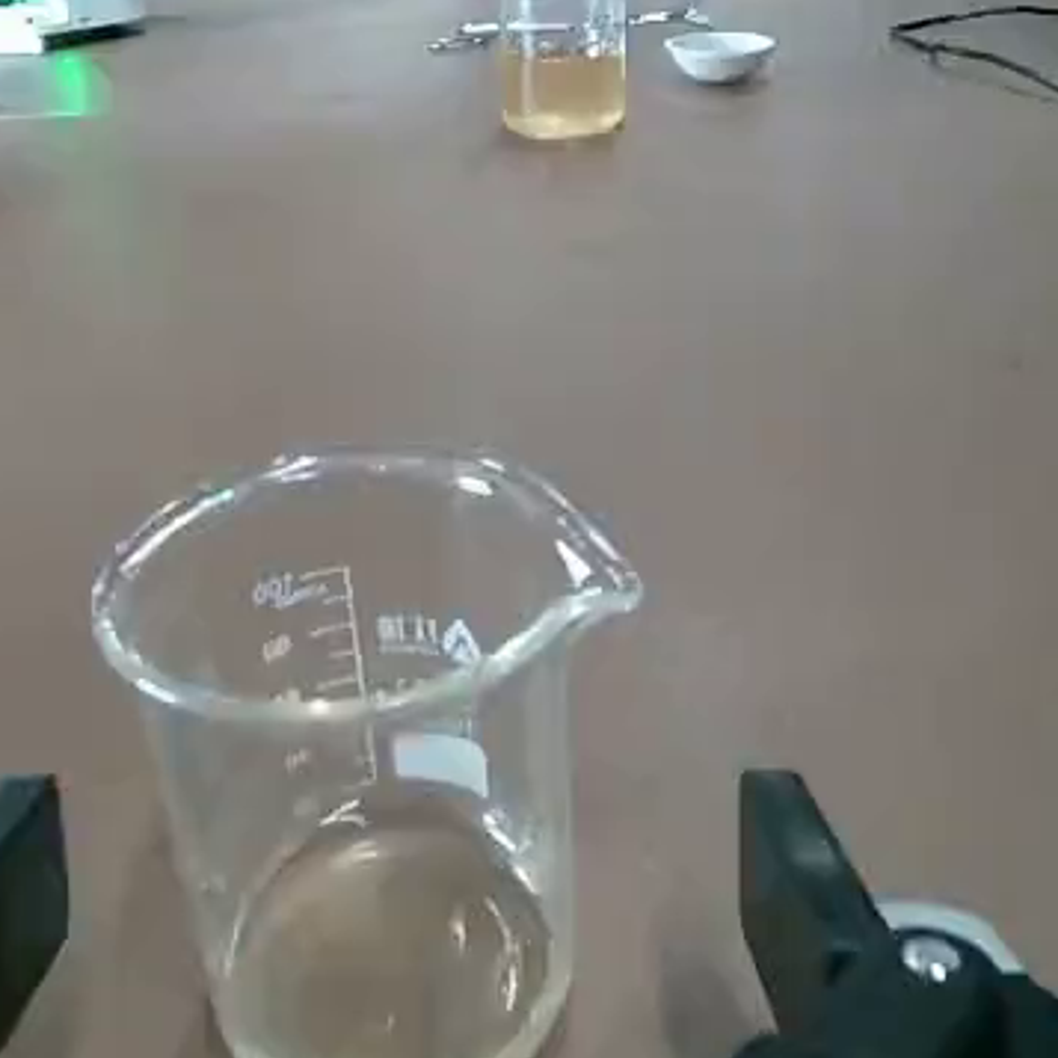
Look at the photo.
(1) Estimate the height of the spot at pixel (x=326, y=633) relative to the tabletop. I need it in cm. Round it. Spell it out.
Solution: Four centimetres
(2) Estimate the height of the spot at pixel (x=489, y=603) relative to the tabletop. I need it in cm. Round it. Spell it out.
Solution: Four centimetres
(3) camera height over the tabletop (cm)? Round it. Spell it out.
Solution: Fifteen centimetres
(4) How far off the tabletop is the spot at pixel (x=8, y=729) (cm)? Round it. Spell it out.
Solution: Zero centimetres
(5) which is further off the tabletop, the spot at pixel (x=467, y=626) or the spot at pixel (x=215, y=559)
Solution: The spot at pixel (x=215, y=559)
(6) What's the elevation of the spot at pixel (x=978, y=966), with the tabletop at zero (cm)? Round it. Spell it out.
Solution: Six centimetres
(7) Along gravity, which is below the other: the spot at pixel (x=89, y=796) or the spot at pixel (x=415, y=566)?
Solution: The spot at pixel (x=89, y=796)
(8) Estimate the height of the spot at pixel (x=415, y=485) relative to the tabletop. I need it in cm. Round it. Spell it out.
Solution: Six centimetres
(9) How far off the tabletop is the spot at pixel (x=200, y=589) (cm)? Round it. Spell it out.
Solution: Six centimetres
